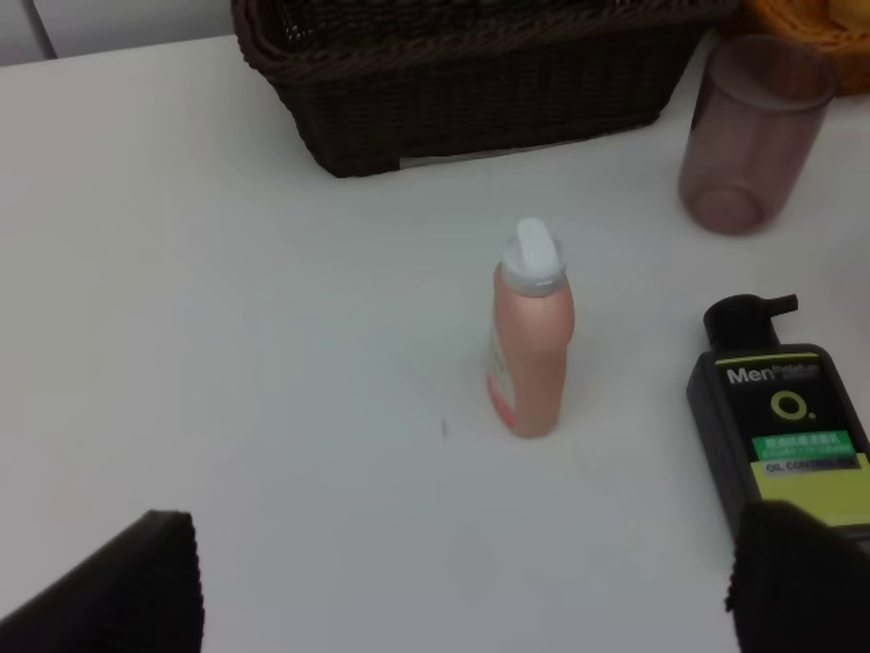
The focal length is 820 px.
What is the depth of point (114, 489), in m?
0.409
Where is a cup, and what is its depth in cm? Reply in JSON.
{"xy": [751, 136], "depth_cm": 43.3}
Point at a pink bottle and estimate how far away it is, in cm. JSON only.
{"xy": [529, 340], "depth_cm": 35.7}
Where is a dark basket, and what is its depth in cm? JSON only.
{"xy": [475, 82], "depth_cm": 48.5}
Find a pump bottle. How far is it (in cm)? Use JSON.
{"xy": [787, 436], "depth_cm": 37.1}
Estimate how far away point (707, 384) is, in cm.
39.7
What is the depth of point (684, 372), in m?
0.442
